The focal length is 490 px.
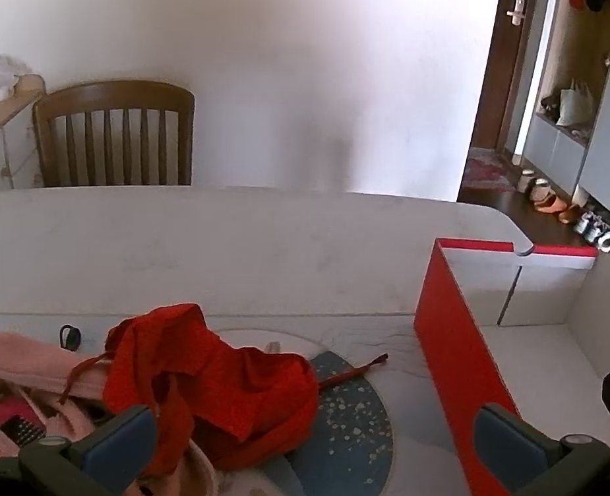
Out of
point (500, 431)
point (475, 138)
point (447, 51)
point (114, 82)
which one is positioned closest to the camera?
point (500, 431)

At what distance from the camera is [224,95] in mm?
1331

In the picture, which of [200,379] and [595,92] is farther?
[595,92]

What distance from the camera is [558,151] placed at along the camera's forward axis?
270.8 centimetres

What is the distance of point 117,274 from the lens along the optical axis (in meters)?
0.559

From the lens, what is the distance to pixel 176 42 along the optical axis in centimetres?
123.3

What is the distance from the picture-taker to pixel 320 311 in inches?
20.86

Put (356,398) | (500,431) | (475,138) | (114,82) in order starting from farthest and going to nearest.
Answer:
(475,138)
(114,82)
(356,398)
(500,431)

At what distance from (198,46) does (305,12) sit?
11.82 inches

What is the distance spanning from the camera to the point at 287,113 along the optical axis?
1.386m

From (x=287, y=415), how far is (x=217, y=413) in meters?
0.051

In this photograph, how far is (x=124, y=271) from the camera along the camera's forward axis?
0.564 m

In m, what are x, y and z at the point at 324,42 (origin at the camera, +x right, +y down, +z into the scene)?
(0.050, -0.569, 1.285)

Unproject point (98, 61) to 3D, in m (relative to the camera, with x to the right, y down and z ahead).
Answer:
(-0.570, -0.526, 1.221)

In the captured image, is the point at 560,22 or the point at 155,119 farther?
the point at 560,22

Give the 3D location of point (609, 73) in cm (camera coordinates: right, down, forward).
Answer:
(161.7, -97.8, 217.4)

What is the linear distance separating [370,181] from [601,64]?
202.2 cm

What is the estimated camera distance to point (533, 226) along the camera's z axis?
2.442m

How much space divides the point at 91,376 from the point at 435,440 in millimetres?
283

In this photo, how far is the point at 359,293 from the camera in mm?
564

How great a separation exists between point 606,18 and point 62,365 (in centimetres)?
321.5

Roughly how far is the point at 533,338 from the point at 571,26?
296.0 centimetres

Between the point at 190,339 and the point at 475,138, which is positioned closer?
the point at 190,339
